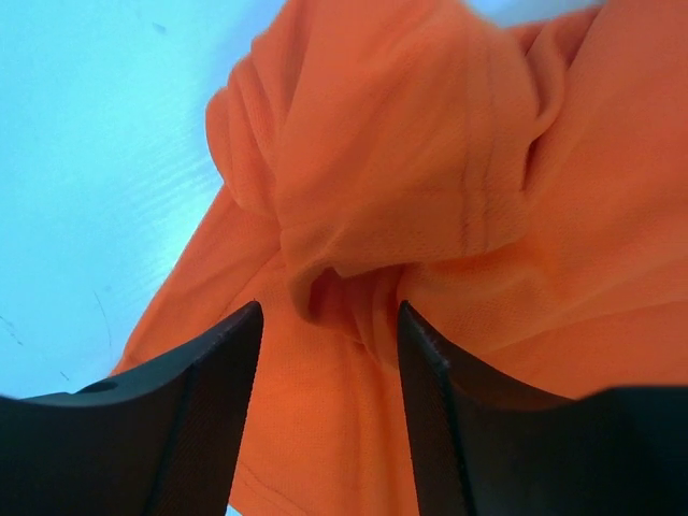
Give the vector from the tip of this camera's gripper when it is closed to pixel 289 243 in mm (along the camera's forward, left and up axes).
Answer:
(10, 14, 24)

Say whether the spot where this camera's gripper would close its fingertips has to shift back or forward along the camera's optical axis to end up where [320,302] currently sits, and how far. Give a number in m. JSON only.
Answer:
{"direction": "forward", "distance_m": 0.038}

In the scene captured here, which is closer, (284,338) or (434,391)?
(434,391)

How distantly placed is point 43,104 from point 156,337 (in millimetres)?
124

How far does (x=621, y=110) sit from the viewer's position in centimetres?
16.6

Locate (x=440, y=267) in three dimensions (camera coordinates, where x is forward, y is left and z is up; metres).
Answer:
(0.170, -0.039, -0.002)

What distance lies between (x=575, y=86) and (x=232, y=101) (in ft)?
0.45

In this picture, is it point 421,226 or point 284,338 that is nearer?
point 421,226

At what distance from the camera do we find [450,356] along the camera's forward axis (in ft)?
0.31

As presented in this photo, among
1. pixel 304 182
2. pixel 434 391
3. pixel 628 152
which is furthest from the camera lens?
pixel 628 152

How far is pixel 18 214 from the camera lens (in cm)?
21.0

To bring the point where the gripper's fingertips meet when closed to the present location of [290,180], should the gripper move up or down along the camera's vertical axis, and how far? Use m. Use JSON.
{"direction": "up", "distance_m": 0.046}

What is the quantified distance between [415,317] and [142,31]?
17.8 centimetres

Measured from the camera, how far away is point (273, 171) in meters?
0.17

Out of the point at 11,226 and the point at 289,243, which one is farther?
the point at 11,226

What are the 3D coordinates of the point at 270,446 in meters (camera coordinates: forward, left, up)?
(0.212, 0.037, -0.094)

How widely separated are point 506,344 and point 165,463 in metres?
0.15

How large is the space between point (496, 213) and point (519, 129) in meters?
0.03

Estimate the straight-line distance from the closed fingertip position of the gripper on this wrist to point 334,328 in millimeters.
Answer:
51

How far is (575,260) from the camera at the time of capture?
17.4 centimetres

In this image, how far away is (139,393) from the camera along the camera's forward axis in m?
0.07

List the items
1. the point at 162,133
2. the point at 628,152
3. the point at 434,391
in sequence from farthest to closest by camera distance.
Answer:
the point at 162,133 → the point at 628,152 → the point at 434,391

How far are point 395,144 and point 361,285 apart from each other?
0.07m

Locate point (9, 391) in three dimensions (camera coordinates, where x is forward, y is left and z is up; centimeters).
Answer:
(23.0, 18.5, -7.2)

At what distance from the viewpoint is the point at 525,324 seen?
175mm

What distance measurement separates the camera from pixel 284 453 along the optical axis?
211 millimetres

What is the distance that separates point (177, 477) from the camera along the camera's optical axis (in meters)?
0.07
